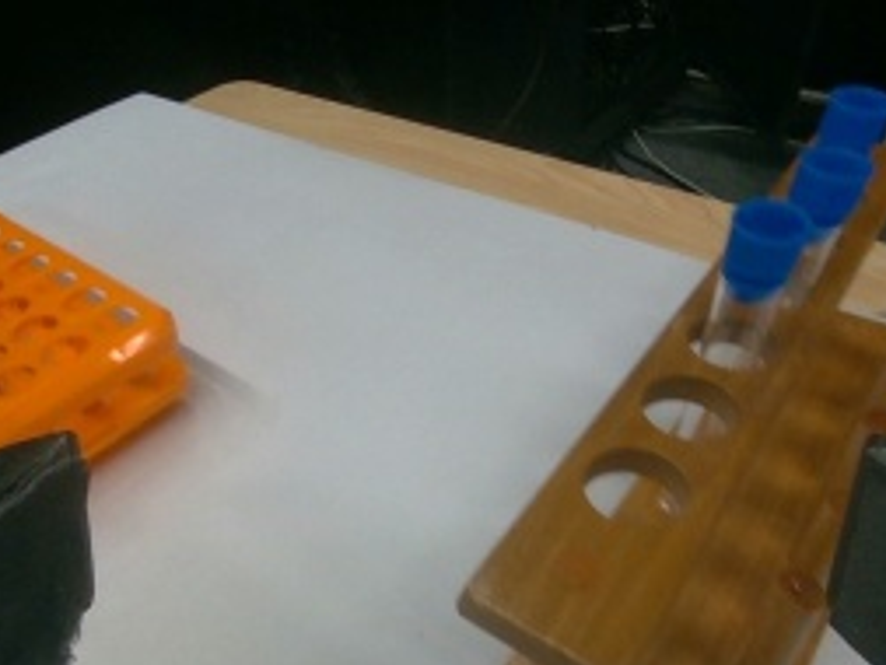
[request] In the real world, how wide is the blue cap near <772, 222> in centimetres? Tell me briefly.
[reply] That'd be about 1.4 cm.
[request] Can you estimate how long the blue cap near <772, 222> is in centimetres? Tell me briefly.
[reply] Estimated 2.2 cm.
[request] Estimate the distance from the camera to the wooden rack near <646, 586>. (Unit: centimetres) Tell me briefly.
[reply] I'd say 14.8 cm.
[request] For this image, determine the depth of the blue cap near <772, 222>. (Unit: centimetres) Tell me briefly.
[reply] Looks like 16.9 cm.
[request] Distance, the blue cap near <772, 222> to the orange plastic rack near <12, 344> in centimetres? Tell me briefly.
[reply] Roughly 25.6 cm.
